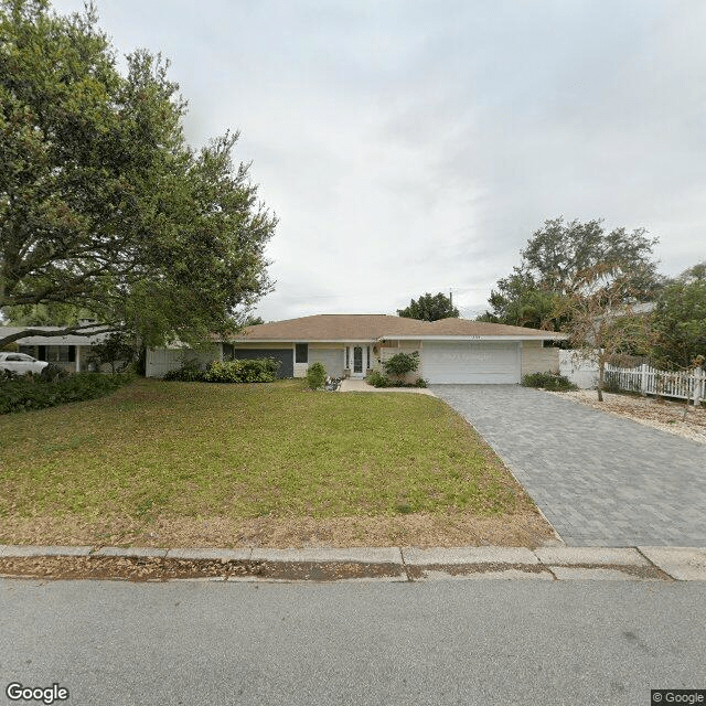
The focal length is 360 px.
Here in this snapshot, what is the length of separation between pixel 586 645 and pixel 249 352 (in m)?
18.8

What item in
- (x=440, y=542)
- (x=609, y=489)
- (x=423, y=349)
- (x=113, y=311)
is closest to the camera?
(x=440, y=542)

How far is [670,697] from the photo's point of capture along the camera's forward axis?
2.08 m

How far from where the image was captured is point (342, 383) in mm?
17172

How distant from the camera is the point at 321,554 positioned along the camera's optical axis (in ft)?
11.5

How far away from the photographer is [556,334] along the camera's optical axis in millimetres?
16484

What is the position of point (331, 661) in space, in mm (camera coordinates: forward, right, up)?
(2266, -136, -1949)

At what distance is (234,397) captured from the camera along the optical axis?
12234 millimetres

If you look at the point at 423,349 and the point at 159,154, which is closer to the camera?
the point at 159,154

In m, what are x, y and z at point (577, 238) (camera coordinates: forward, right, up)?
(33.97, 21.27, 10.82)

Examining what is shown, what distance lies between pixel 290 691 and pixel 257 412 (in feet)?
26.6

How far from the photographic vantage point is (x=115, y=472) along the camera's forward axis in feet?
18.0

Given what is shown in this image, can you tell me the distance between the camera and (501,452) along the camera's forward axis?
6.55 metres

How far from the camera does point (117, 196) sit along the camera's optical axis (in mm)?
6473

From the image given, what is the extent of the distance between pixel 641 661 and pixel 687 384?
12899 millimetres

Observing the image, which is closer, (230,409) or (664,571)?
(664,571)

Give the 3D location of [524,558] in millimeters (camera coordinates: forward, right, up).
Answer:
(3471, 1661, -1992)

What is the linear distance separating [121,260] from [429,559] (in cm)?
887

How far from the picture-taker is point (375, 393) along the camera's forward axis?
13391mm

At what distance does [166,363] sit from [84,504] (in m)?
16.1

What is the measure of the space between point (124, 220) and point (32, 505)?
5016 millimetres

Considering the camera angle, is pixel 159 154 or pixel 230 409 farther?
pixel 230 409

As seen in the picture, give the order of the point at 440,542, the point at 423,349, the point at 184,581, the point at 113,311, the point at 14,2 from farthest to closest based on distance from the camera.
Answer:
the point at 423,349 → the point at 113,311 → the point at 14,2 → the point at 440,542 → the point at 184,581
